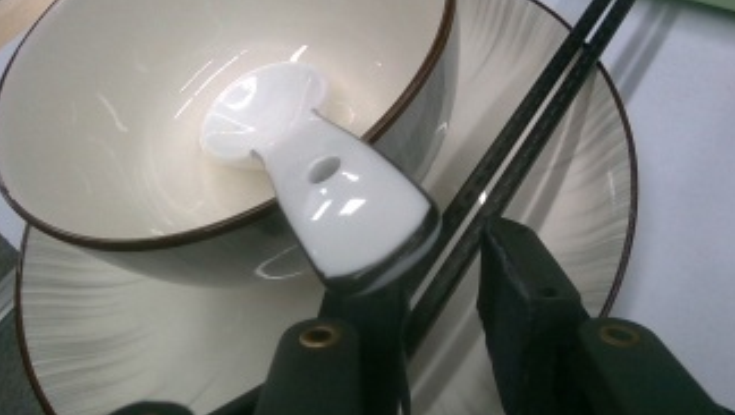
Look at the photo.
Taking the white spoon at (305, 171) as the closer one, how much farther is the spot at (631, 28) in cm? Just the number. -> 10.4
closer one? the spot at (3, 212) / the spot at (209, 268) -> spot at (209, 268)
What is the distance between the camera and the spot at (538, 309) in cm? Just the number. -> 7.0
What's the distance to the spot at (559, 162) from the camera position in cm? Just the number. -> 14.6
